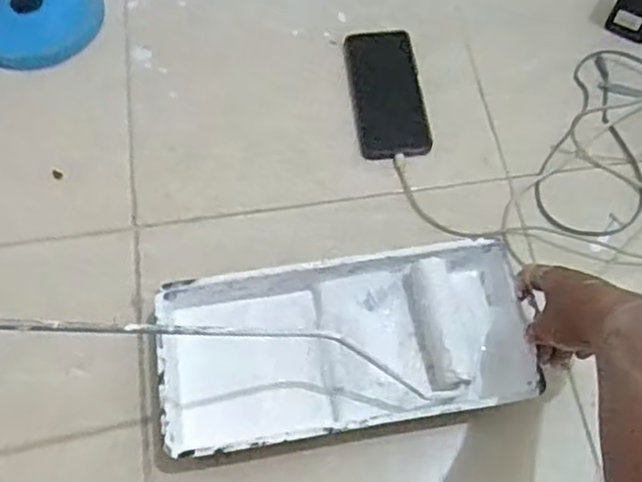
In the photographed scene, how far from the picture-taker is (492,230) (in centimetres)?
72.1

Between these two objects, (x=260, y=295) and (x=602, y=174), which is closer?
(x=260, y=295)

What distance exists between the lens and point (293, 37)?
84.1 cm

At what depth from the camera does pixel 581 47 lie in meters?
0.823

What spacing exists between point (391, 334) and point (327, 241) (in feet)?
0.449

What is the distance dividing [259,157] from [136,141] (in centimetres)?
13.6

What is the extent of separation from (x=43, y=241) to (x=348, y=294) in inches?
12.22

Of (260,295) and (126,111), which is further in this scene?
(126,111)

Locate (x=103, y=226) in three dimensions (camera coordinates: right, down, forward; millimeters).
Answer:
(-223, -14, 719)

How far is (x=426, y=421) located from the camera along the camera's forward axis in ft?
1.920

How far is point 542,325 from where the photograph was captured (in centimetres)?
55.0

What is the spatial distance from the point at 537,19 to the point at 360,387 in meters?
0.500

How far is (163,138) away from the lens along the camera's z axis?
0.774m

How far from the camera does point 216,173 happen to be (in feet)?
2.501

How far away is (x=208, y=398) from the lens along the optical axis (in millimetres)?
626

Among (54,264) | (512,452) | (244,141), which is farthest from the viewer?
(244,141)

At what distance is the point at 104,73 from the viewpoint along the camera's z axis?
31.81 inches

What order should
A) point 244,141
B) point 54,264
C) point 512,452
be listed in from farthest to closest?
point 244,141 → point 54,264 → point 512,452

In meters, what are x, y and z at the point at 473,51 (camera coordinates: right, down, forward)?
(0.182, -0.226, 0.816)

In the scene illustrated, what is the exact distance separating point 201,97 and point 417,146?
0.829 feet

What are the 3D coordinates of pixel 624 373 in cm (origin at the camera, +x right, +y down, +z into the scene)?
(17.0, 7.4, 37.9)

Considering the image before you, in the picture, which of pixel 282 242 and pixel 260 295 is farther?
pixel 282 242
